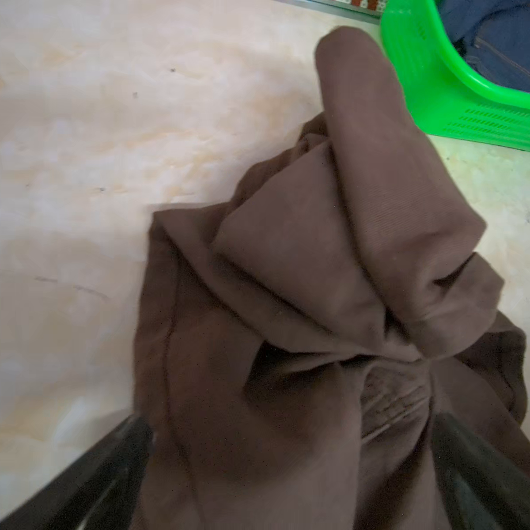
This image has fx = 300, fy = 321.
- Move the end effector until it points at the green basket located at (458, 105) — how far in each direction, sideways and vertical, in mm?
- Right: 189 millimetres; up: 84 millimetres
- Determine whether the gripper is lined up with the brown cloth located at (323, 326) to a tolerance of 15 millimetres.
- Nope
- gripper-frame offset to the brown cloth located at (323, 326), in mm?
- Right: 22 millimetres; down: 29 millimetres; forward: 85 millimetres
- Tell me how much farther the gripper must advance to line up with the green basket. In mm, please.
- Approx. 305 millimetres
